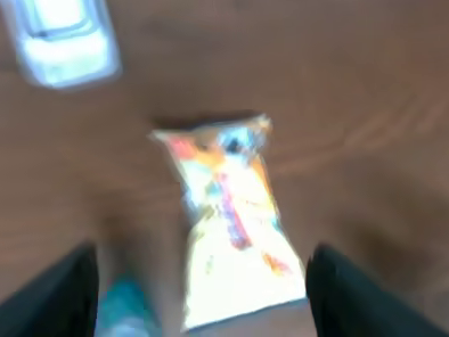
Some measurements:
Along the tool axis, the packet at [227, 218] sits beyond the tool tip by 9.1 in.
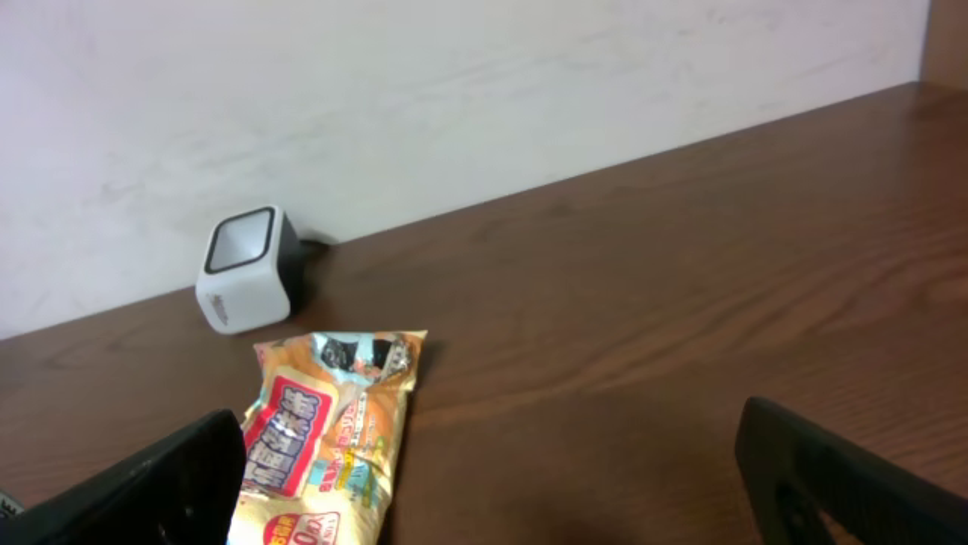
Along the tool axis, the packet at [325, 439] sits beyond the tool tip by 6.1 in.
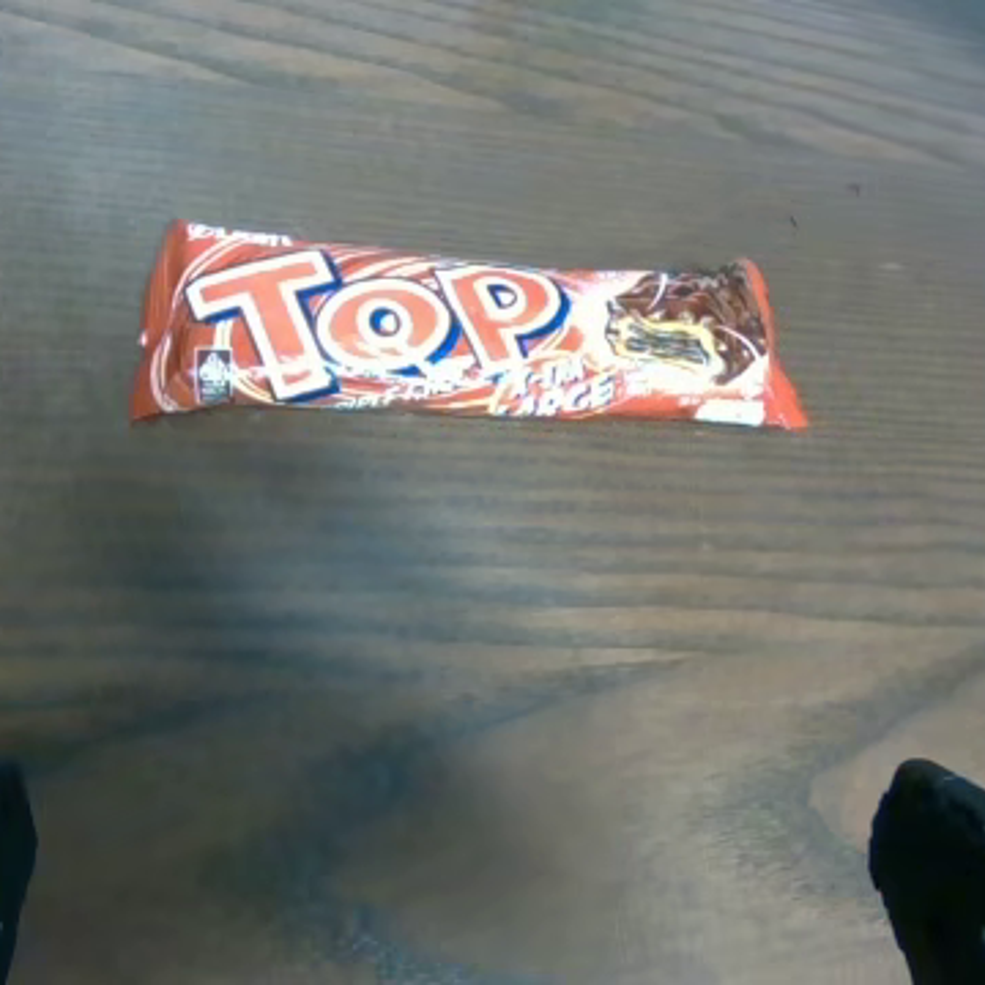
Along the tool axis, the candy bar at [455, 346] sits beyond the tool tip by 5.5 in.
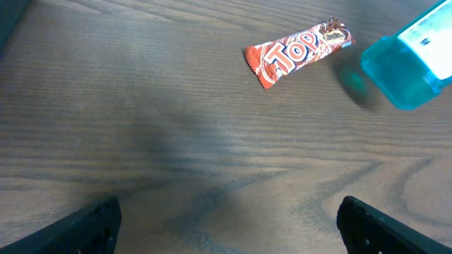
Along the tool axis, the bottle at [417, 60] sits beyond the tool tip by 5.5 in.
